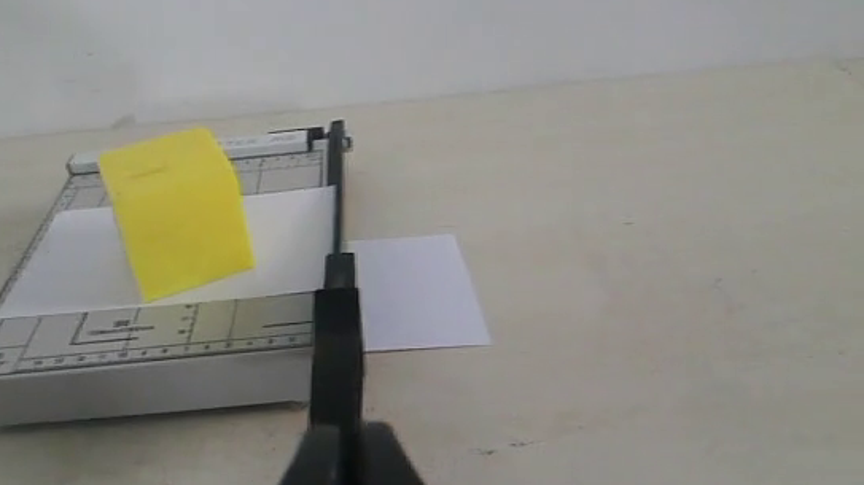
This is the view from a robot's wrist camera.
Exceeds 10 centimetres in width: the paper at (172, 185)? No
